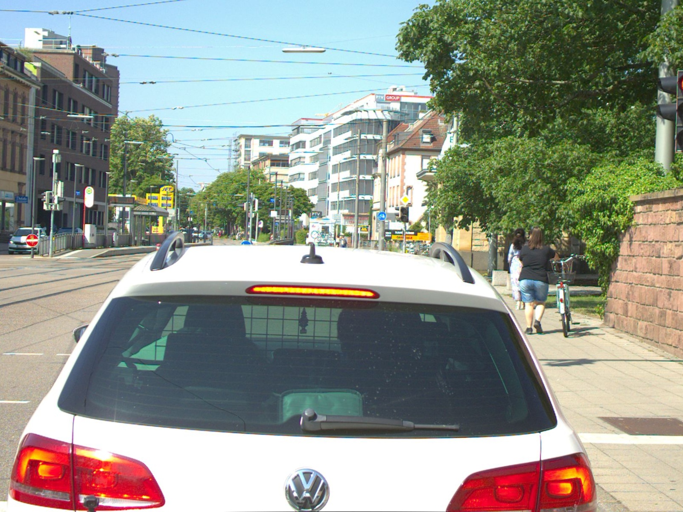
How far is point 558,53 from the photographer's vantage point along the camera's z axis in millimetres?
25859

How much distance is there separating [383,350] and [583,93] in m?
27.3

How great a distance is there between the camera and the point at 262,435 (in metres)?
3.56

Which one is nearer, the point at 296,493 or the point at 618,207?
the point at 296,493

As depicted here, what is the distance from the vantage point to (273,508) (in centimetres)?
358

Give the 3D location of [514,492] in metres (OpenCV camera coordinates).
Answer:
(0.43, 0.59, 3.67)

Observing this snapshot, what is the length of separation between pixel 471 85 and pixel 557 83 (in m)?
1.73

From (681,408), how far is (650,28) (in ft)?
47.5

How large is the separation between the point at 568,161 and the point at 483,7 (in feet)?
43.5

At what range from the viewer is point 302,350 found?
3.86 meters

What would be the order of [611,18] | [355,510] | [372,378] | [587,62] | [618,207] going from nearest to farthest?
[355,510]
[372,378]
[618,207]
[611,18]
[587,62]

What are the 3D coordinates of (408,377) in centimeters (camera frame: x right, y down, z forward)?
(17, 31, 375)

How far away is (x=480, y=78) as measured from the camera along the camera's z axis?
27807mm

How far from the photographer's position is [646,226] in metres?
21.1

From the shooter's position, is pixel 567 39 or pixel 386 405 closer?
pixel 386 405

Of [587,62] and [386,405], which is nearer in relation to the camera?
[386,405]

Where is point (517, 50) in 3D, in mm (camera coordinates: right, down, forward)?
(3300, -3846, 27489)

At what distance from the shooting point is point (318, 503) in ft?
11.6

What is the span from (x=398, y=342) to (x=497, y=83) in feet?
81.2

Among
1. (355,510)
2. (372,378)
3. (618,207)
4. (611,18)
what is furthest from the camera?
(611,18)

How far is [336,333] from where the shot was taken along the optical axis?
12.8 ft

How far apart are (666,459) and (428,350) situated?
6254 millimetres

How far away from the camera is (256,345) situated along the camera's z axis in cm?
367
